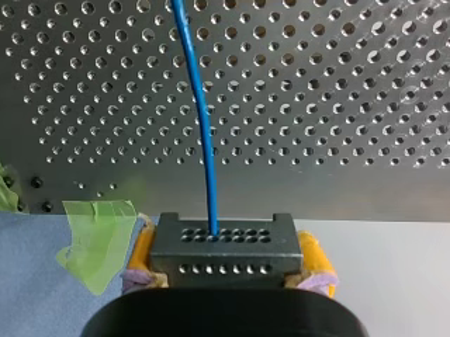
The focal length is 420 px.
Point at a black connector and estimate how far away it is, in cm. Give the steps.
Position in the image: (259, 246)
Endpoints: (151, 249), (300, 251)
Size in pixels = sqrt((300 - 151)^2 + (251 - 249)^2) = 149 px
Physical size: about 4.0 cm
Depth = focal length * physical size / size in pixels = 420 * 4.0 / 149 = 11.3 cm
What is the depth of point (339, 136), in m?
0.344
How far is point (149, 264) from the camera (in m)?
0.115
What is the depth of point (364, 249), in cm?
42.3
